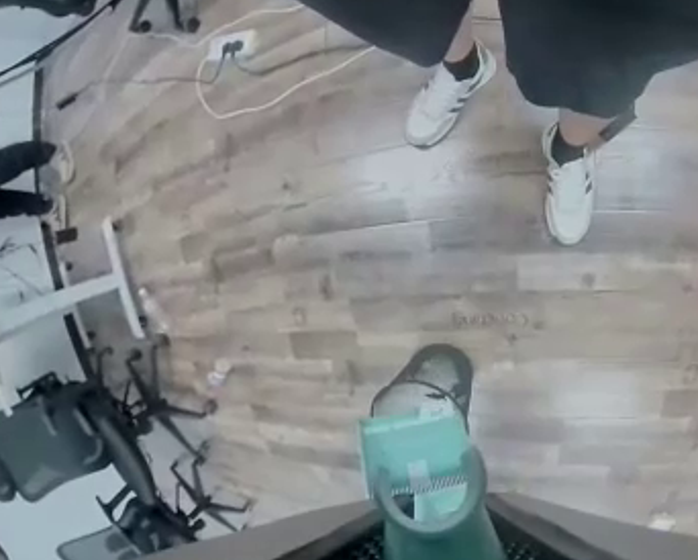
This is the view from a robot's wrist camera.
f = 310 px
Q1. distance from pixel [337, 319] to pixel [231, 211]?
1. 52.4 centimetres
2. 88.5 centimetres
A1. 1. 52.4 centimetres

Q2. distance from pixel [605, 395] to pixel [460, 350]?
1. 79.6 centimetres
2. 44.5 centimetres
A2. 2. 44.5 centimetres

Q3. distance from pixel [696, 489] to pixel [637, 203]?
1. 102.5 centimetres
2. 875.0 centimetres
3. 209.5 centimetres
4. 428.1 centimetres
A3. 1. 102.5 centimetres

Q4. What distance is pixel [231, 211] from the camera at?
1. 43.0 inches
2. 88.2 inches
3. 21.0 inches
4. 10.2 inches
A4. 1. 43.0 inches

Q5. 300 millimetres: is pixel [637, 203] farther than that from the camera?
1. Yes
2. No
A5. 1. Yes

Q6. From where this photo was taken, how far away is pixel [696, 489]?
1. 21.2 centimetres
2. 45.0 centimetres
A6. 2. 45.0 centimetres

